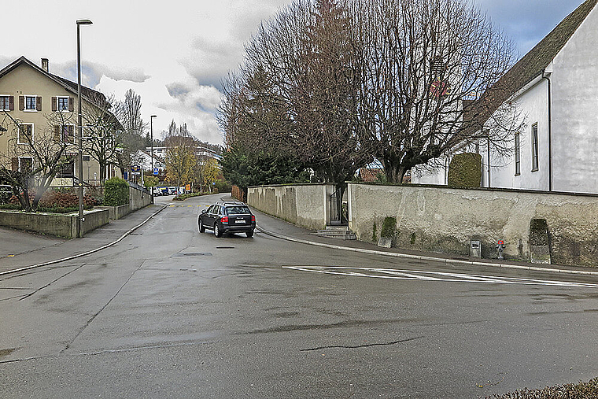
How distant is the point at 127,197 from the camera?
126 feet

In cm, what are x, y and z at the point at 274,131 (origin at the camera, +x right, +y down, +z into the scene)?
(-126, -343, 2705)

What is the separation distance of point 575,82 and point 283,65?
1388cm

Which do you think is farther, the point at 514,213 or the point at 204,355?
the point at 514,213

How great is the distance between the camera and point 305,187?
29.3m

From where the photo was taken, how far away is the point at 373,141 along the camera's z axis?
81.1 feet

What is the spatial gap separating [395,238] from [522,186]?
34.2ft

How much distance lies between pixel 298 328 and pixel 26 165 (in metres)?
26.5

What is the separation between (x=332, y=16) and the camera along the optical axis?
84.4 ft

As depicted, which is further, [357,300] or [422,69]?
[422,69]

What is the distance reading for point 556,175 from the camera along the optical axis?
79.8ft

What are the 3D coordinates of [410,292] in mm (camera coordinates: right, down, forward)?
(2271, 1894, 10883)

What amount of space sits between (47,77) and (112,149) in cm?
1137

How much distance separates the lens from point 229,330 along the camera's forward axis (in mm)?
7391

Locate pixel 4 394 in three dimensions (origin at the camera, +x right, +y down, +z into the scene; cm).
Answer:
(-272, 180, 492)

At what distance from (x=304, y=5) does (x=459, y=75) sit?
890cm

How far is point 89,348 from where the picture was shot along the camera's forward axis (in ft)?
21.5

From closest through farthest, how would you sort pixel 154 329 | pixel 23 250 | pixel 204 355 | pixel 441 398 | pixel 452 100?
pixel 441 398, pixel 204 355, pixel 154 329, pixel 23 250, pixel 452 100

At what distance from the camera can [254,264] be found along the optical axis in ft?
50.3

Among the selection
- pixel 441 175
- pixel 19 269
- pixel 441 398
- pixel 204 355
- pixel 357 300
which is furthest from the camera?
pixel 441 175

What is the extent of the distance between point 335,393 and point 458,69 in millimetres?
22175

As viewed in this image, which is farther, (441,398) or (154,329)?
(154,329)

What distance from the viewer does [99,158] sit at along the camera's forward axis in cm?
4584
